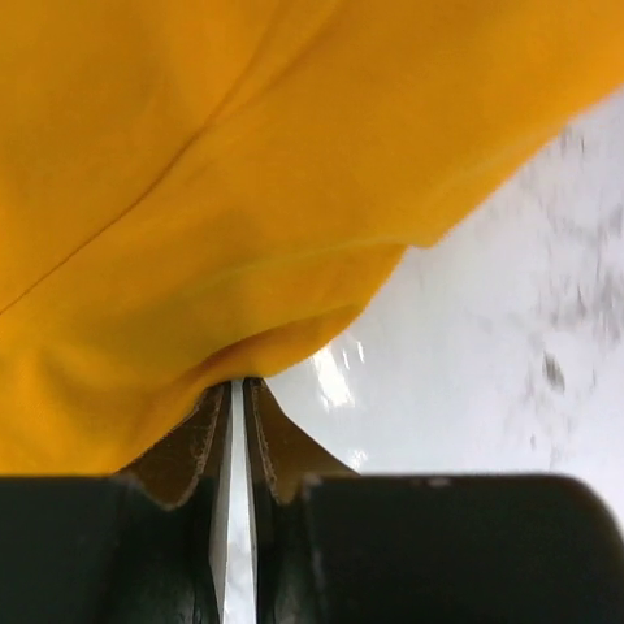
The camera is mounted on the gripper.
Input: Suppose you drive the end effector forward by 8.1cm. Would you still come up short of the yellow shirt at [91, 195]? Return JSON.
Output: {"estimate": false}
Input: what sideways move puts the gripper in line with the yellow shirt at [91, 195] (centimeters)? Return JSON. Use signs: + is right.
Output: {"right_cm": -3.9}
